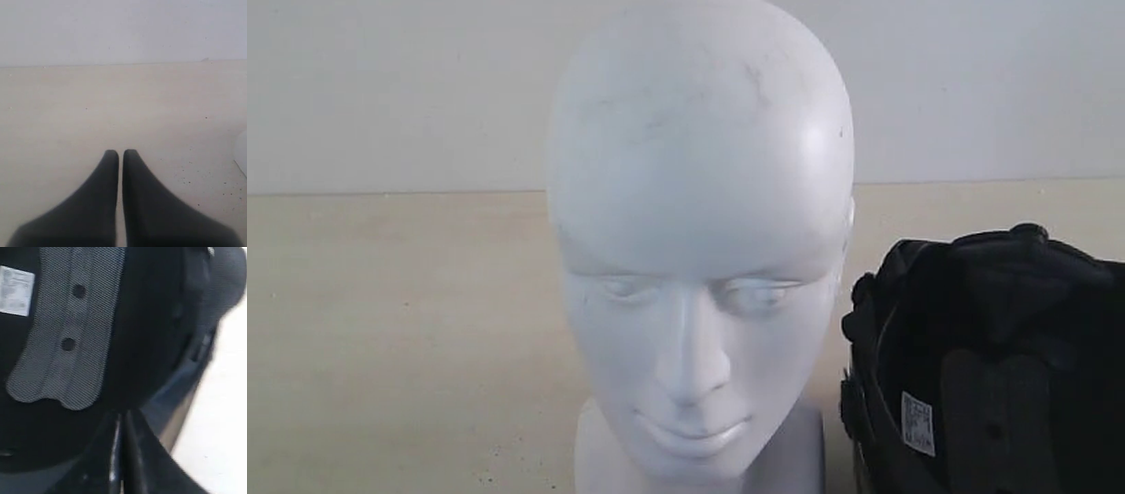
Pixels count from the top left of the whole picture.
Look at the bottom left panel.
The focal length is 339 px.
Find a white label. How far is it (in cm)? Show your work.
Location: (13, 291)
Opposite edges: (9, 313), (17, 269)
Apparent span = √((17 − 9)² + (313 − 269)²) = 45 px
Real span ≈ 4.0 cm
Depth = focal length × real span ÷ apparent span = 339 × 4.0 ÷ 45 = 30.1 cm
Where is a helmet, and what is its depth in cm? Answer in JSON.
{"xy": [70, 332], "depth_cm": 29.9}
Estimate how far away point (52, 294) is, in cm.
30.8
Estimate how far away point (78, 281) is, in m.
0.308
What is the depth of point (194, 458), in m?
0.284
